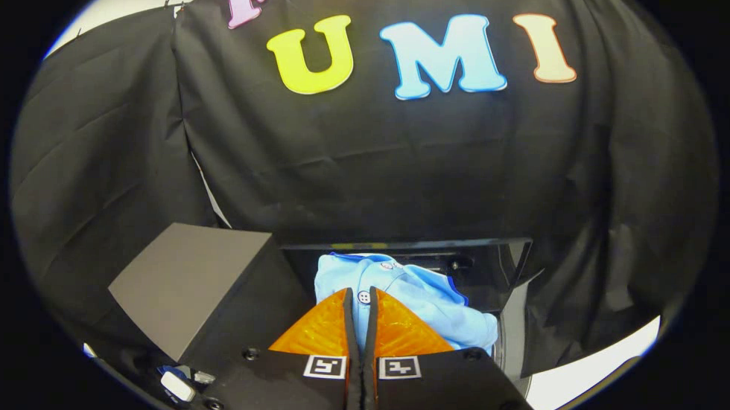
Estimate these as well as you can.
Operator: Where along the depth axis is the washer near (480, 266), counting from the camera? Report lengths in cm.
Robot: approximately 32.2 centimetres
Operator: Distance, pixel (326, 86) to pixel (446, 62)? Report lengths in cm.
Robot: approximately 41.6 centimetres
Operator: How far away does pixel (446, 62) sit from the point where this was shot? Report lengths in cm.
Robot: approximately 59.9 centimetres
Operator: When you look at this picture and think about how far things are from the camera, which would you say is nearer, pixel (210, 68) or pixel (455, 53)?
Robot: pixel (455, 53)
